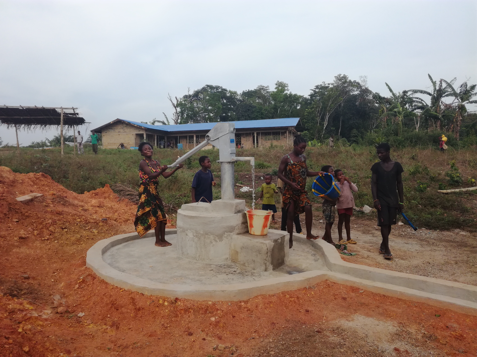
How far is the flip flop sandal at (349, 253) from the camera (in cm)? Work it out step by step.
Endpoints: (339, 251), (355, 255)
Real span ≈ 23.7 cm
Apparent span = √((355 - 339)² + (255 - 251)²) = 16 px
Focal length ≈ 310 px
Depth = focal length · real span / apparent span = 310 · 23.7 / 16 = 459.2 cm
